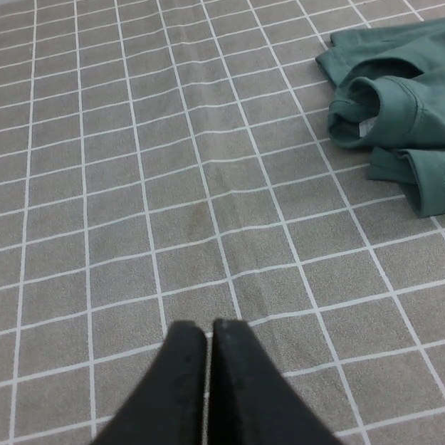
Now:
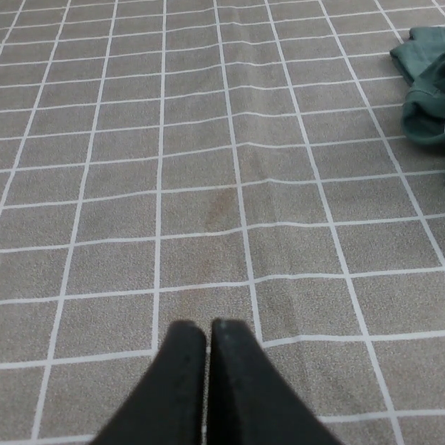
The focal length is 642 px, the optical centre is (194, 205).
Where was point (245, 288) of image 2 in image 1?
[226, 284]
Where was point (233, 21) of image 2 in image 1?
[181, 41]
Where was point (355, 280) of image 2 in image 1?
[304, 266]
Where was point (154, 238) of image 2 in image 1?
[150, 253]
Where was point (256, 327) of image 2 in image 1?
[237, 314]
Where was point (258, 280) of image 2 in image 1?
[234, 277]
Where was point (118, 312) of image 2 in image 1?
[134, 317]
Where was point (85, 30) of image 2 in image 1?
[55, 64]
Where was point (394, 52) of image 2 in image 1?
[318, 59]
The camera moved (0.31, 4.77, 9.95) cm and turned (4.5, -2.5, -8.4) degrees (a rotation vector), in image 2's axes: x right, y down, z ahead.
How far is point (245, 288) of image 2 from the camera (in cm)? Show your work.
In image 1: (226, 284)
Lens distortion: small
Corrected for the turn = (226, 284) rotated by (-4.5, 2.5, 8.4) degrees = (239, 342)
Shift in y = 342 - 288 = 54 px
Pixels from centre = 342 - 205 = 137 px
Depth = (focal length * move down - pixels from centre * move ahead) / shift = (642 * 4.77 - 137 * 9.95) / 54 = (3062.34 - 1363.15) / 54 = 1699.19 / 54 = 31.5 cm
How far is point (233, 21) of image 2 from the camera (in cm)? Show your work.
In image 1: (181, 41)
Lens distortion: small
Corrected for the turn = (181, 41) rotated by (-4.5, 2.5, 8.4) degrees = (229, 95)
Shift in y = 95 - 21 = 74 px
Pixels from centre = 95 - 205 = -110 px
Depth = (focal length * move down - pixels from centre * move ahead) / shift = (642 * 4.77 - (-110) * 9.95) / 74 = (3062.34 - (-1094.5)) / 74 = 4156.84 / 74 = 56.2 cm
